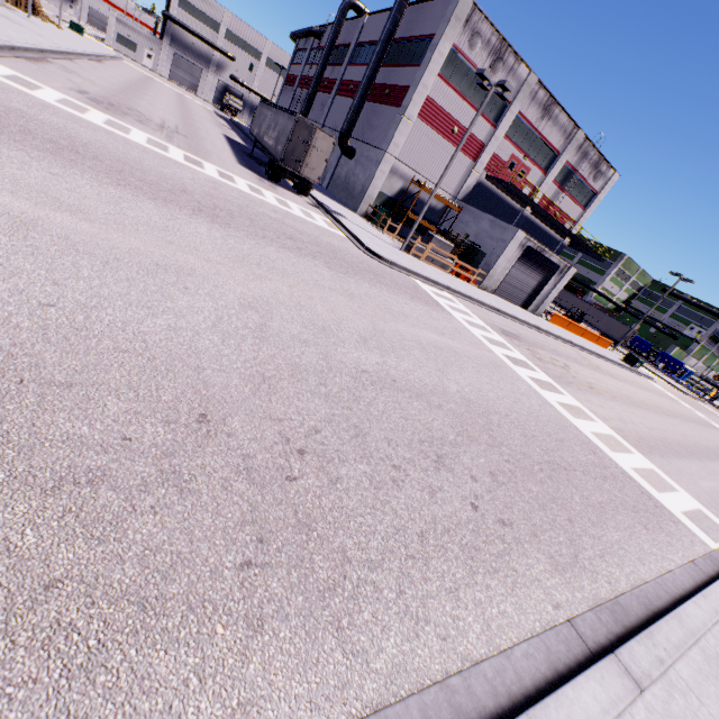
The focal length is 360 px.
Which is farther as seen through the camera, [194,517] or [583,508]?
[583,508]

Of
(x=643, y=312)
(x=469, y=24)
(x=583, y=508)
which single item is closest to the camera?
(x=583, y=508)

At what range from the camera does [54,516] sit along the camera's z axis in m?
2.60

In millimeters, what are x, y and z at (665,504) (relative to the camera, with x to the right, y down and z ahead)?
(7697, 3658, 9039)

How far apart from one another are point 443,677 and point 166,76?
9347 cm

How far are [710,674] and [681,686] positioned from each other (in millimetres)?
817

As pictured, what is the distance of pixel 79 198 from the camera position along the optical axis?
7.13m

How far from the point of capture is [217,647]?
96.0 inches

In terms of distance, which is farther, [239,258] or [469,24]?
[469,24]

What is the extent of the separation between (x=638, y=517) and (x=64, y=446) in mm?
9913

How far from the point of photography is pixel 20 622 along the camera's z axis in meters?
2.09

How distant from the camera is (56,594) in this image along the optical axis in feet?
7.44

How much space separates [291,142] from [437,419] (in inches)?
803

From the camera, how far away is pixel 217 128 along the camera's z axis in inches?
1355

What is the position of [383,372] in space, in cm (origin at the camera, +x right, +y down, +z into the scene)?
(49, 26, 736)

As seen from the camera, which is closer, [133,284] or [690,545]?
[133,284]

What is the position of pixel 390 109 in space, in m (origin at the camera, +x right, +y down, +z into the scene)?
(2.39, -19.32, 27.78)

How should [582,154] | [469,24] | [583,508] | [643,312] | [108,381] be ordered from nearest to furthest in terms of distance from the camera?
[108,381] < [583,508] < [469,24] < [582,154] < [643,312]

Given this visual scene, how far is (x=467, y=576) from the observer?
4012 millimetres

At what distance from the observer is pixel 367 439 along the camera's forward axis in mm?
5203

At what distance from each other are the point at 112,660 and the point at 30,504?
1.24 m

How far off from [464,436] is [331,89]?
145ft

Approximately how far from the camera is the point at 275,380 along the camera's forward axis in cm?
531
